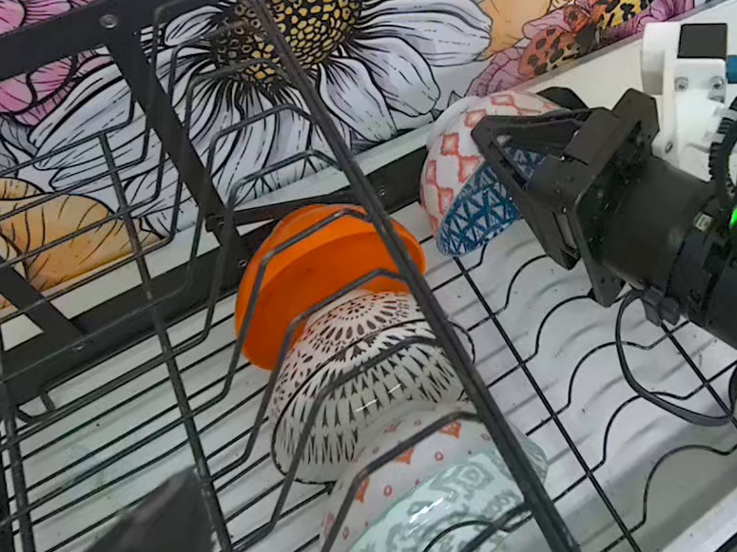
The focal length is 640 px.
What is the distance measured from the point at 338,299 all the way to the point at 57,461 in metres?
0.203

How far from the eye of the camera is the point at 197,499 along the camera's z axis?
107 millimetres

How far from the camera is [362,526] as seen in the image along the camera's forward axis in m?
0.304

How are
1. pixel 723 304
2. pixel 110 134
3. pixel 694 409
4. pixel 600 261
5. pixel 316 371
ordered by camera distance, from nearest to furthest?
pixel 723 304, pixel 600 261, pixel 316 371, pixel 694 409, pixel 110 134

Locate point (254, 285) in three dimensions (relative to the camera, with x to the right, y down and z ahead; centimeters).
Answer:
(-5.6, 0.2, 37.1)

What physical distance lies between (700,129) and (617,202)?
69 millimetres

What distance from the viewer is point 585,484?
377 mm

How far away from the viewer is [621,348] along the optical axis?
396 mm

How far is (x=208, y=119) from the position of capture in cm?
47.3

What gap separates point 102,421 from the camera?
0.470 m

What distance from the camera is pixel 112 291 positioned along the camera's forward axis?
0.518 metres

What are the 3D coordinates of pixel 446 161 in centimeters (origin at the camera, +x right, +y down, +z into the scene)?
(4.5, -6.2, 36.5)

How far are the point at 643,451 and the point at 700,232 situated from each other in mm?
176

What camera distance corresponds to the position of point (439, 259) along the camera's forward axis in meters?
0.454

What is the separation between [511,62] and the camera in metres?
0.536

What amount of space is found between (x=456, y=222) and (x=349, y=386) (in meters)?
0.107

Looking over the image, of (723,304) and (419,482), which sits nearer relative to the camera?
(723,304)

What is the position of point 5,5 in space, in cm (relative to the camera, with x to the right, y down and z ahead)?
(-18.3, -13.5, 37.0)

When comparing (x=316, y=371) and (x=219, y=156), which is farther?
(x=219, y=156)

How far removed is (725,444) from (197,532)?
360mm

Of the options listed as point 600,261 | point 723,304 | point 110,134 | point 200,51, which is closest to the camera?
point 723,304

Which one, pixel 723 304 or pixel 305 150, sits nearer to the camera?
pixel 723 304

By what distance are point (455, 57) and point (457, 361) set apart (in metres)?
0.383
